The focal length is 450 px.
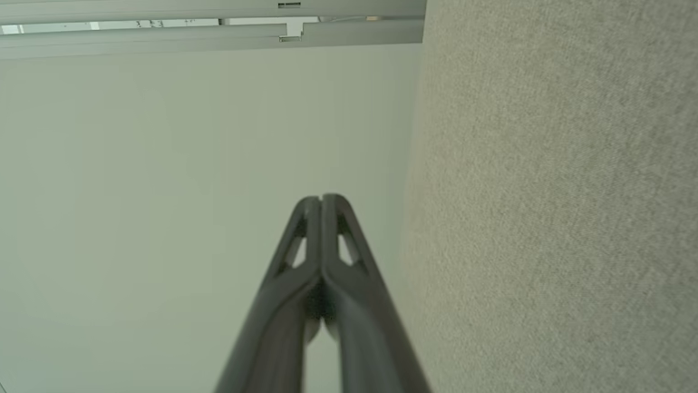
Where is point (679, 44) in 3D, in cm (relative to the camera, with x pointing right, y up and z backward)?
(10.7, 5.0, -15.0)

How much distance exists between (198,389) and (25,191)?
64.4 centimetres

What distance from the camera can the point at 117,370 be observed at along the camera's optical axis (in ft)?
3.420

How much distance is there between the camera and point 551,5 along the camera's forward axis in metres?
0.212

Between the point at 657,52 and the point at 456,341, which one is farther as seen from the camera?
the point at 456,341

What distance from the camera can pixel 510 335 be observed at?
0.267 metres

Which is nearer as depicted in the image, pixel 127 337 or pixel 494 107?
pixel 494 107

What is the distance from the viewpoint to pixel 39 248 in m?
0.828

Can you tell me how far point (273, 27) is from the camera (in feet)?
2.183

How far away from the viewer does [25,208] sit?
30.51 inches

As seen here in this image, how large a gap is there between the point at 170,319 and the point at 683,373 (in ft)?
3.214

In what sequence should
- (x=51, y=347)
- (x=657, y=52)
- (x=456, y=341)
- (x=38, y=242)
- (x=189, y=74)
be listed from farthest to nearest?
(x=51, y=347)
(x=38, y=242)
(x=189, y=74)
(x=456, y=341)
(x=657, y=52)

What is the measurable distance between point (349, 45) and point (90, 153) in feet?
1.588

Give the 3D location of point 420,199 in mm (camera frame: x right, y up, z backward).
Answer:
(66, -2, -431)

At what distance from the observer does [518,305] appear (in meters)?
0.254

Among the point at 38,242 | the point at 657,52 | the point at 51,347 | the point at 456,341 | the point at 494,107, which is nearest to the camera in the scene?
the point at 657,52

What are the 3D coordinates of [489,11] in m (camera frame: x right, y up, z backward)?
(0.084, 0.112, -0.272)

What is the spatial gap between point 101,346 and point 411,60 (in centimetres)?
92.3

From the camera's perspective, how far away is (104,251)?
33.42 inches

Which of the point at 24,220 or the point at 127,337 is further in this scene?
the point at 127,337

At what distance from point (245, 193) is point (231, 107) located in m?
0.173

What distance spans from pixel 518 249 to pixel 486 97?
94 millimetres

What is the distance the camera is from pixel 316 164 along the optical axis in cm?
80.7
